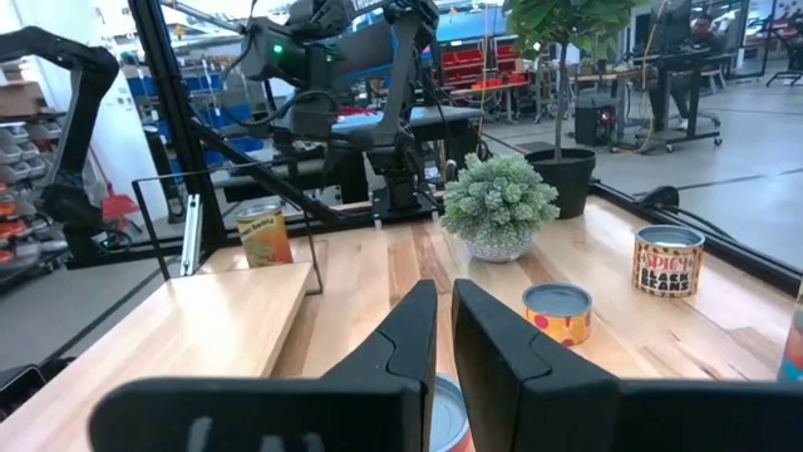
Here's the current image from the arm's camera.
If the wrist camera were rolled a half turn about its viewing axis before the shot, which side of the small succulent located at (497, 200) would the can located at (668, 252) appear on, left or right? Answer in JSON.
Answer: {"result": "left"}
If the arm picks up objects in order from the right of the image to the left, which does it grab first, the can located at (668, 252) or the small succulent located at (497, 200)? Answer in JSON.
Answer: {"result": "the can"}
